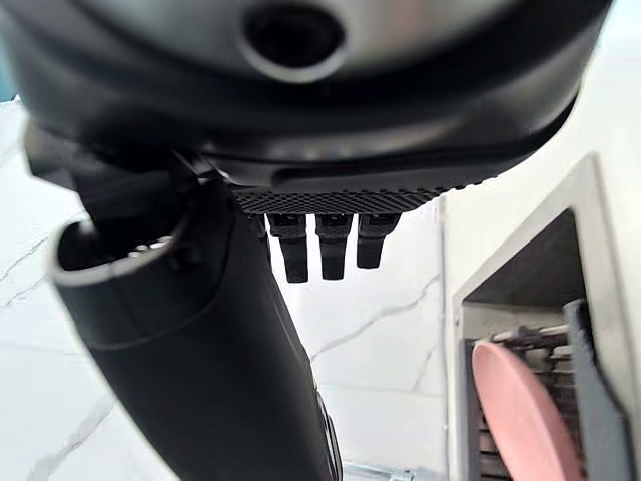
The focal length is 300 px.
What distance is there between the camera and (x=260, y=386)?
0.065 m

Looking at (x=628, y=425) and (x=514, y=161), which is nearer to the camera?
(x=514, y=161)

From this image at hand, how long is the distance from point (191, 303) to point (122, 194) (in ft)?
0.070

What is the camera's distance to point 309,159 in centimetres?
5.6

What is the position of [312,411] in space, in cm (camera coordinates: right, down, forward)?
(-0.2, 4.2, 8.0)

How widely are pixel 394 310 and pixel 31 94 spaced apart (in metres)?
0.577

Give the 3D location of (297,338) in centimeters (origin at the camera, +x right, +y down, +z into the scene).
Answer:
(-0.6, 2.3, 8.0)

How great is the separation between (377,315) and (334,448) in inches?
19.03

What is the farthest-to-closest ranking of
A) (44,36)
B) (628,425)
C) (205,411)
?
(628,425) → (205,411) → (44,36)

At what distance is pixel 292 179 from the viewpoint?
0.200 feet

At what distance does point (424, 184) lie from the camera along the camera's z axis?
0.224 ft

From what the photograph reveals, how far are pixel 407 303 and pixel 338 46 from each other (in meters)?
0.569

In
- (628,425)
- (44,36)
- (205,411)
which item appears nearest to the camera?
(44,36)

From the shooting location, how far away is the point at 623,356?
14.4 centimetres

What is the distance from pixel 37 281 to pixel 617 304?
0.968 meters

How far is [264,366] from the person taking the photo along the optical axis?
0.065 metres

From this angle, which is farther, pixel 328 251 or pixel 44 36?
pixel 328 251

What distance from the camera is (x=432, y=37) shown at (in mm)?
41

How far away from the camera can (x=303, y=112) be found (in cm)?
4.8

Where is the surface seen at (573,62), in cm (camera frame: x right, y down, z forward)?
(4.0, -3.0, 4.7)

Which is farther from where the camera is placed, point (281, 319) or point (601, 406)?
point (601, 406)

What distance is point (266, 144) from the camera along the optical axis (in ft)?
0.171

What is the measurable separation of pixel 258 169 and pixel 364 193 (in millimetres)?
37
